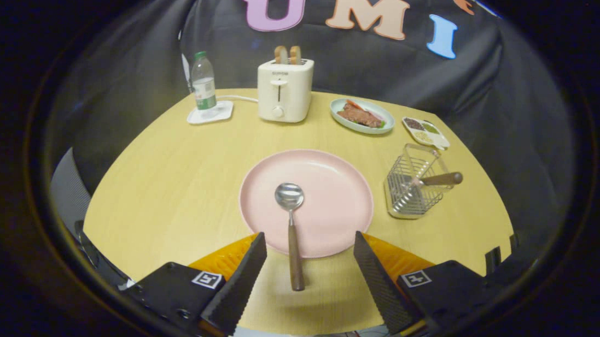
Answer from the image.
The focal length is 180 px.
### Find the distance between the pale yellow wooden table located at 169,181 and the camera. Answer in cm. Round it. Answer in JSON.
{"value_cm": 28}

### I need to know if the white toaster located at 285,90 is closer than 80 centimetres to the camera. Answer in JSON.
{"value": true}

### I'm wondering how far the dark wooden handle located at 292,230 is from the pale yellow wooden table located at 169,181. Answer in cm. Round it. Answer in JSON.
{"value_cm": 26}

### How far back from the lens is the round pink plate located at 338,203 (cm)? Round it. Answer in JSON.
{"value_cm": 26}

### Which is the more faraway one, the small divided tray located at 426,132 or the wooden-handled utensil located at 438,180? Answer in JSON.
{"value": "small divided tray"}

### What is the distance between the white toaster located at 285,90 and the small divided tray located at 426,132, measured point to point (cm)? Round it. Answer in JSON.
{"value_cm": 46}

